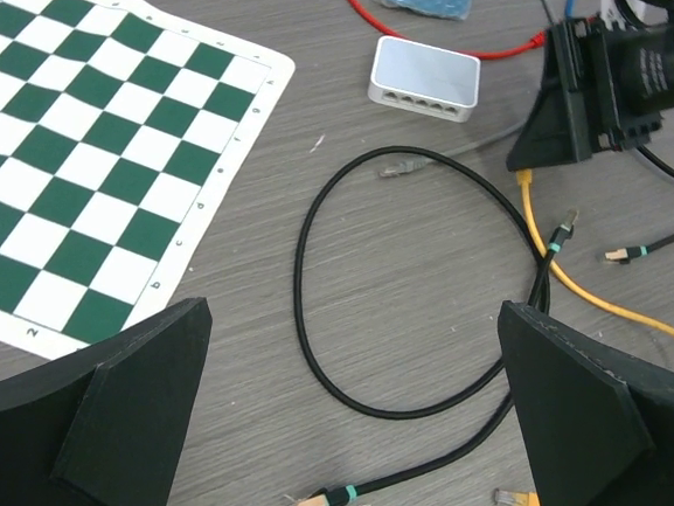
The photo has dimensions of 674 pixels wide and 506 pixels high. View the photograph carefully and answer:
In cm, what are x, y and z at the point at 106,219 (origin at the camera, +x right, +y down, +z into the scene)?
(-18.0, -2.7, 40.3)

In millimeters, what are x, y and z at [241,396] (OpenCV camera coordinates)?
(-67, 101, 360)

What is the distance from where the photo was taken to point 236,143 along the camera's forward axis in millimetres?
447

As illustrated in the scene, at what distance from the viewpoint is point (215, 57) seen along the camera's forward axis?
1.589 ft

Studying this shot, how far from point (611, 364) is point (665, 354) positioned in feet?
1.288

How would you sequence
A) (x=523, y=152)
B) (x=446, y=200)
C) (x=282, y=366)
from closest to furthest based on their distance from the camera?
(x=282, y=366) → (x=523, y=152) → (x=446, y=200)

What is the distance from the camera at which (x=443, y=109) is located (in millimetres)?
477

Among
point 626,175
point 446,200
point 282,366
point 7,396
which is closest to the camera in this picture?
point 7,396

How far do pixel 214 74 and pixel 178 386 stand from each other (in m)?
0.410

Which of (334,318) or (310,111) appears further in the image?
(310,111)

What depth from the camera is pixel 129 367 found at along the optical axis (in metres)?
0.100

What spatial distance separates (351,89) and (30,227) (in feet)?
0.981

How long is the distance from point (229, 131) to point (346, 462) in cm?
29.0

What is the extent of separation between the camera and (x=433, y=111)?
1.578ft

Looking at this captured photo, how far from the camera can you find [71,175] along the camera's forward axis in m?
0.415

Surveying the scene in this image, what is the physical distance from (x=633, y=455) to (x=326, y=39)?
507mm

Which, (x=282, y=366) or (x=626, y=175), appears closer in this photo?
(x=282, y=366)

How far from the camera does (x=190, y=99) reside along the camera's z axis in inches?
18.10

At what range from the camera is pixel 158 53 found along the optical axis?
47.9cm

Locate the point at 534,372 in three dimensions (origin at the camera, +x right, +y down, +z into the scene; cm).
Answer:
(4.7, 2.8, 11.7)

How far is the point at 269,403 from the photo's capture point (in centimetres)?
36.0

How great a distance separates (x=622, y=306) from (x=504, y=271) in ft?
0.353

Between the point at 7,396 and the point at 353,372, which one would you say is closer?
the point at 7,396
